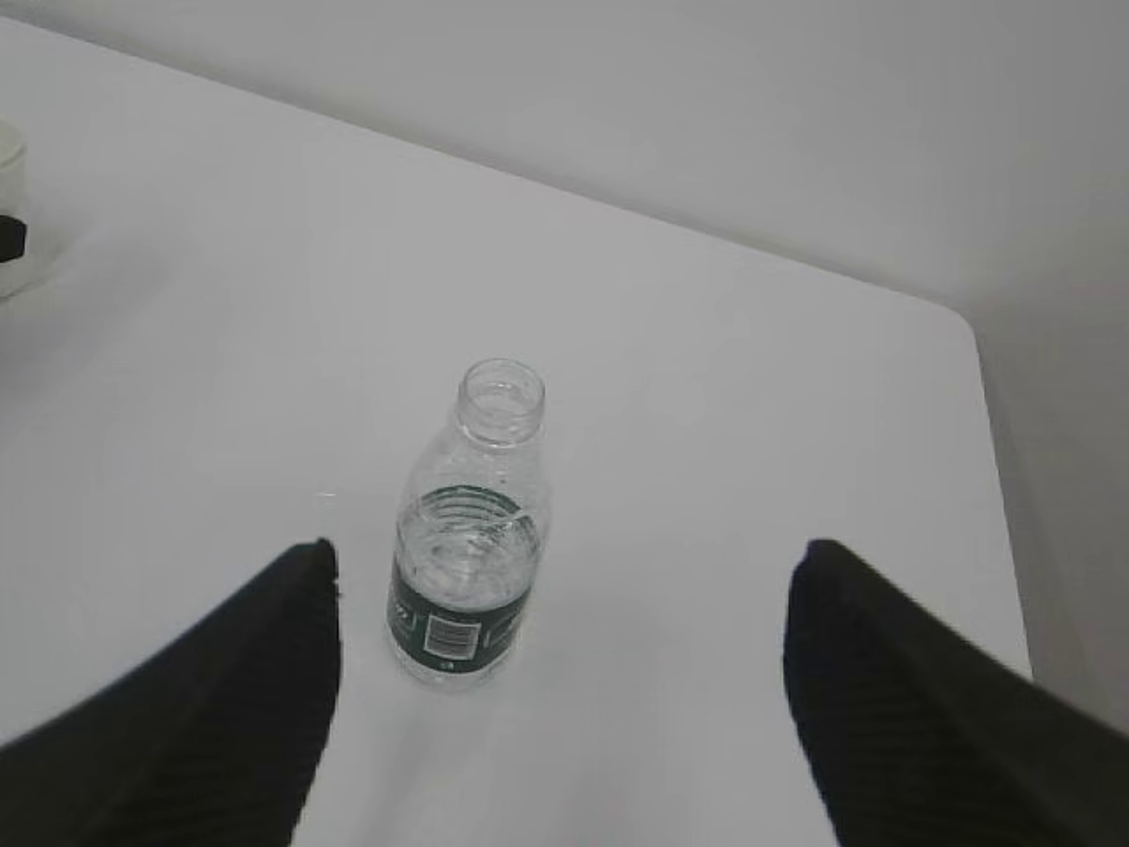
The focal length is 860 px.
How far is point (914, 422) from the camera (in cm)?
58.4
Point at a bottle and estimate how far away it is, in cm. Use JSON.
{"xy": [468, 532], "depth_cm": 31.6}
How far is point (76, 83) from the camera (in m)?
0.654
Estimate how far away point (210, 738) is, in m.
0.081
